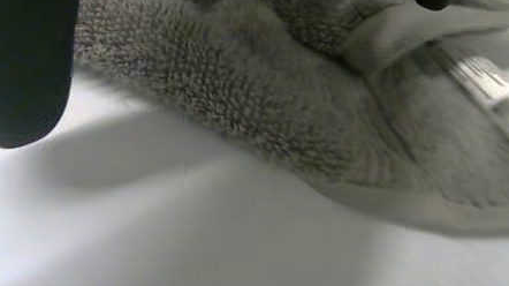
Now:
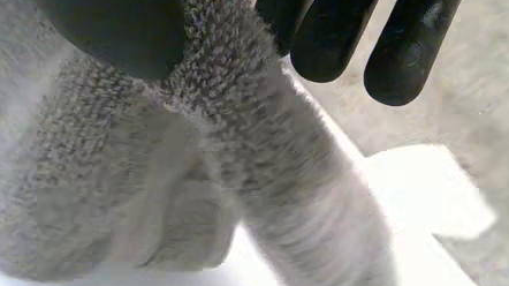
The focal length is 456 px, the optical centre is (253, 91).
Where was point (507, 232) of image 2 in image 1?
out of view
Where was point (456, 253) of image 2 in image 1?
out of view
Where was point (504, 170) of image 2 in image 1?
out of view
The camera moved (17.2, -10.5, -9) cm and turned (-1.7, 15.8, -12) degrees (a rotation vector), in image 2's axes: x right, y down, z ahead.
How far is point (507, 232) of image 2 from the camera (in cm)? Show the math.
Same point in image 1: out of view, so can't triangulate
Depth by eye ≈ 62.1 cm
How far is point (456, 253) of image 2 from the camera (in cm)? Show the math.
Same point in image 1: out of view, so can't triangulate
Depth by eye ≈ 66.2 cm
